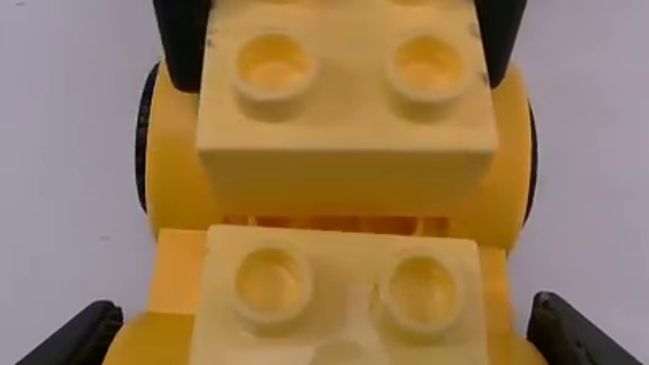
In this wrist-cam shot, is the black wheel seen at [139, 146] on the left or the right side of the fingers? left
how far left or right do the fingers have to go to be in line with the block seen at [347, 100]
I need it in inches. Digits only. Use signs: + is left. -0.1
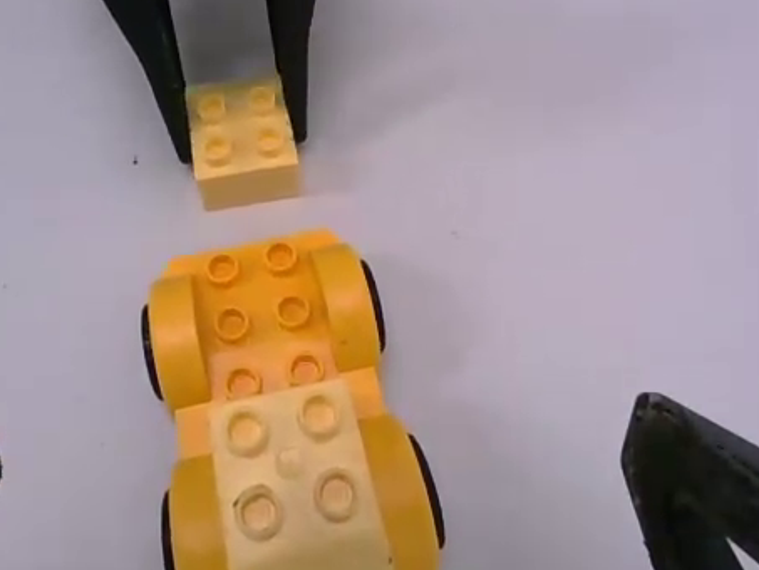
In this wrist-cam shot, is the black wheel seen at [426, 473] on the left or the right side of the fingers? right
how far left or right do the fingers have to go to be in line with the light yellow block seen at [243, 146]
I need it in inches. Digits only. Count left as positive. +0.8
